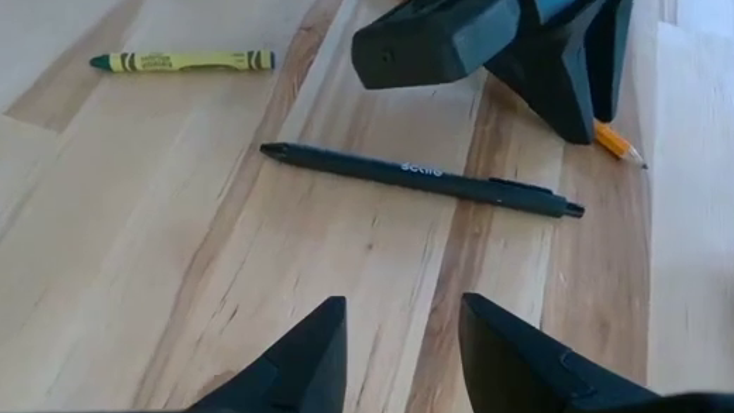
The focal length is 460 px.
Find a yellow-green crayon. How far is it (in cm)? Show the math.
Pixel: (183, 62)
Edges: (90, 63), (273, 59)
Size in pixels = √((273 - 90)² + (63 - 59)²) = 183 px
True size ≈ 8.9 cm
Depth = focal length · true size / size in pixels = 460 · 8.9 / 183 = 22.4 cm
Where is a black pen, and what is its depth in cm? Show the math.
Pixel: (420, 175)
Edges: (263, 145), (583, 209)
Size in pixels = √((583 - 263)² + (209 - 145)²) = 326 px
True size ≈ 14.6 cm
Depth = focal length · true size / size in pixels = 460 · 14.6 / 326 = 20.6 cm
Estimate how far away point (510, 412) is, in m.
0.074
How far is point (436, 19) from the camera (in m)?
0.155
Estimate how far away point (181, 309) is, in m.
0.178
